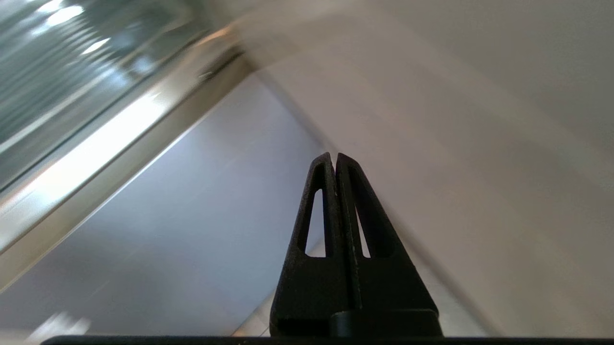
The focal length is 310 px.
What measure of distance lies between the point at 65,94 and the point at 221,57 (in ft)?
0.741

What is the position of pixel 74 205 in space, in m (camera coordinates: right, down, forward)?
(-0.359, 0.052, 0.477)

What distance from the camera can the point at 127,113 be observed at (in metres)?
0.481

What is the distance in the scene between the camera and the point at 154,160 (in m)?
0.485

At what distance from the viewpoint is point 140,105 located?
0.487 metres

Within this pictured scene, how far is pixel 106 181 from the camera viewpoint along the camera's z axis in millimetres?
485

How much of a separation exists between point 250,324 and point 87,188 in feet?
2.625

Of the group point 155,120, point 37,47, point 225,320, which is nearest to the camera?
point 37,47

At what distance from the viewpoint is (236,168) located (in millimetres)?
610

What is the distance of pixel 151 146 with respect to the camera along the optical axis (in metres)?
0.498

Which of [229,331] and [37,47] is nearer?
[37,47]

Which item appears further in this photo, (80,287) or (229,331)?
(229,331)

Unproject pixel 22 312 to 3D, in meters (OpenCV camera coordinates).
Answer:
(-0.427, 0.211, 0.466)

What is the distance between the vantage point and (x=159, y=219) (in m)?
0.548

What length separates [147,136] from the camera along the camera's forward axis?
50.7 cm

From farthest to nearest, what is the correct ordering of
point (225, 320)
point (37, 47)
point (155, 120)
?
point (225, 320)
point (155, 120)
point (37, 47)

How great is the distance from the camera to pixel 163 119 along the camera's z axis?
0.518 m

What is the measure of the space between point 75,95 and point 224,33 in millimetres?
233

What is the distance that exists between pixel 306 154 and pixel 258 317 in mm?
680

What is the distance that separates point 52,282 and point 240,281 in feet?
1.525

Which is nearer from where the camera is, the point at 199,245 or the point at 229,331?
the point at 199,245

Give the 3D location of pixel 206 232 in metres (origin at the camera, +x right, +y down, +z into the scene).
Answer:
(-0.212, 0.127, 0.653)

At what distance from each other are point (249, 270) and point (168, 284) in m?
0.248
